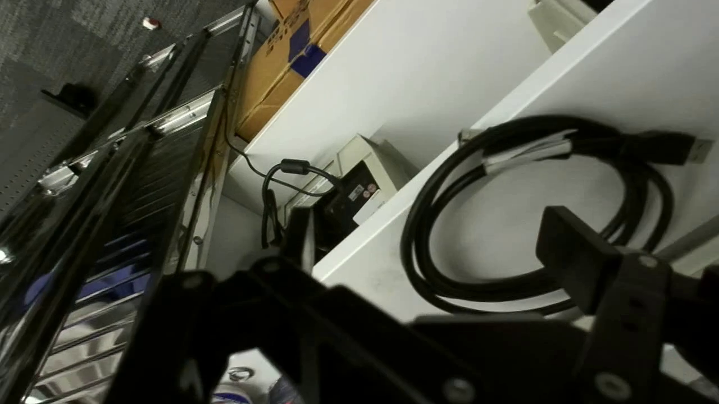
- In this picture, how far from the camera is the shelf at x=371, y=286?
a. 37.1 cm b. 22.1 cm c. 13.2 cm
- b
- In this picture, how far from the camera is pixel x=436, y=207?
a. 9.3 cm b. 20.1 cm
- b
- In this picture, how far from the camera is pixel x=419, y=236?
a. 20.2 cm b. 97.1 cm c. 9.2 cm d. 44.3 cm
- a
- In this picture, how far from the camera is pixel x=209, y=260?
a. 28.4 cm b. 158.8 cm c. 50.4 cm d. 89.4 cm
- c
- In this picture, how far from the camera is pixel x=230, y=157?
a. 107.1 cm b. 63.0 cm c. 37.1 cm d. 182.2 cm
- b
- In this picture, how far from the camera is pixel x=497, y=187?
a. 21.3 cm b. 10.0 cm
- a
